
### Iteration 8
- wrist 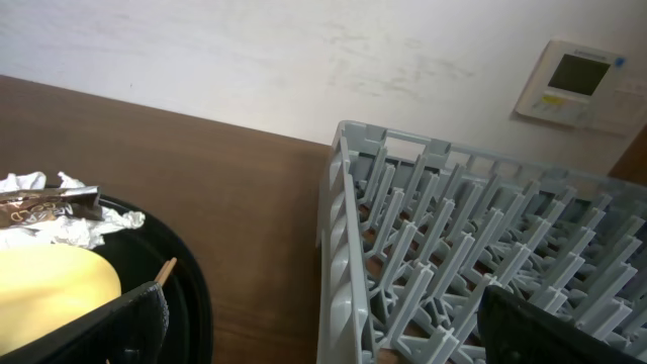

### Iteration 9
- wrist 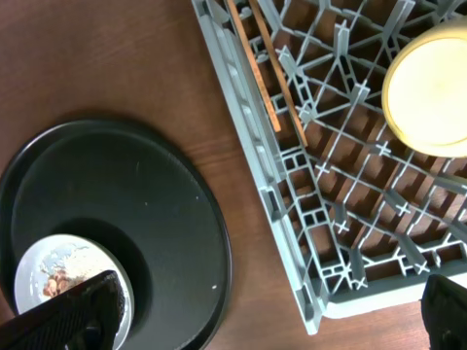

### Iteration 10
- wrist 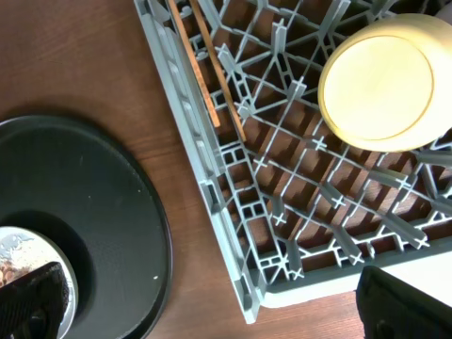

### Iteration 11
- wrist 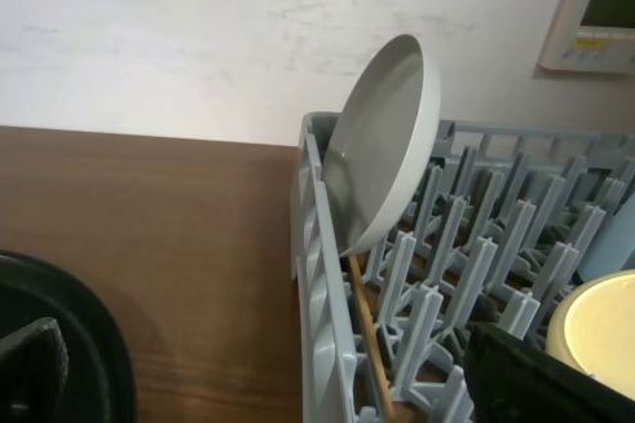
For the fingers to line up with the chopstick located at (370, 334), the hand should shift 7.4 centimeters right.
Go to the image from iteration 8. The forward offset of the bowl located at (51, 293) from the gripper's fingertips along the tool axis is 10.7 centimeters.
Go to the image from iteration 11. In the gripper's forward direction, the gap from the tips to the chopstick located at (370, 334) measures 15.2 centimeters.
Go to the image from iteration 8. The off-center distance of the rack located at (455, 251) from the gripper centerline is 11.8 centimeters right.
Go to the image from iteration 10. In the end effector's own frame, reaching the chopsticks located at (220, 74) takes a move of 1.0 centimeters right, 2.5 centimeters up and 28.1 centimeters forward.
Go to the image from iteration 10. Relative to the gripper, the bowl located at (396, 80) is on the right.
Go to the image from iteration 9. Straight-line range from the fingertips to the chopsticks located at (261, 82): 28.4 centimeters.
